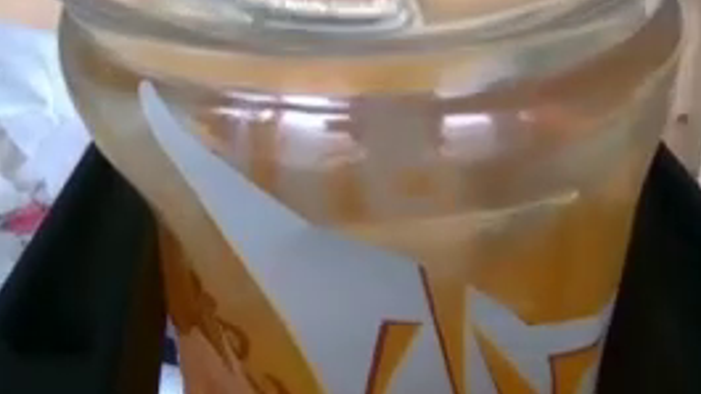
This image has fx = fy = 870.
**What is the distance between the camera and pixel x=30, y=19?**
734 millimeters.

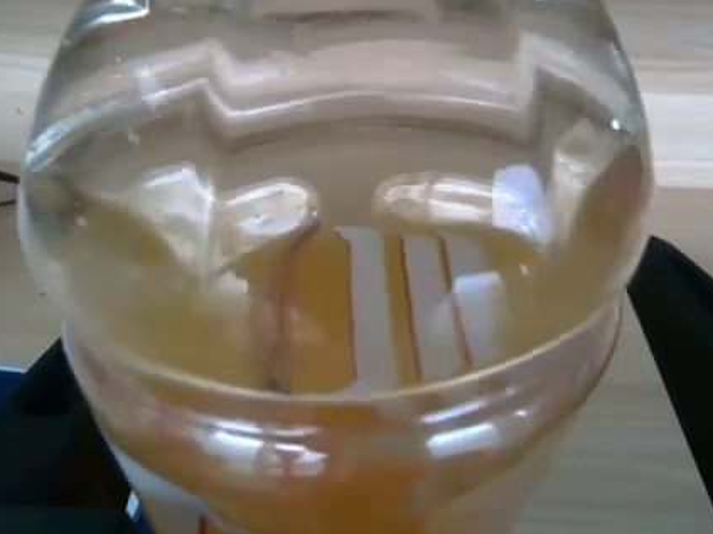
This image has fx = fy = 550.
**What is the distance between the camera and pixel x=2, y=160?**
462 millimeters.

